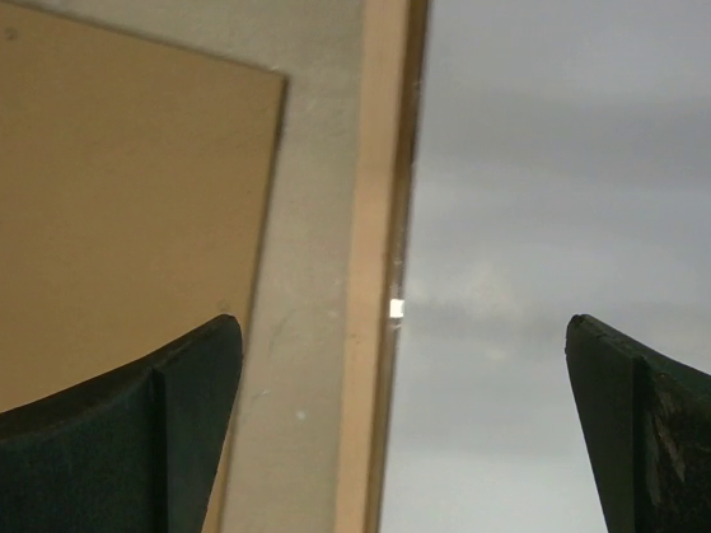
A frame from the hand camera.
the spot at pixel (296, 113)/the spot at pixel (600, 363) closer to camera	the spot at pixel (600, 363)
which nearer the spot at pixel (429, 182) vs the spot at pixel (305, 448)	the spot at pixel (429, 182)
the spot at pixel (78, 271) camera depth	27.7 centimeters
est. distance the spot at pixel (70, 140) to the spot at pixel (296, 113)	10.5 centimeters
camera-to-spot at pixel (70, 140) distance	25.4 centimeters
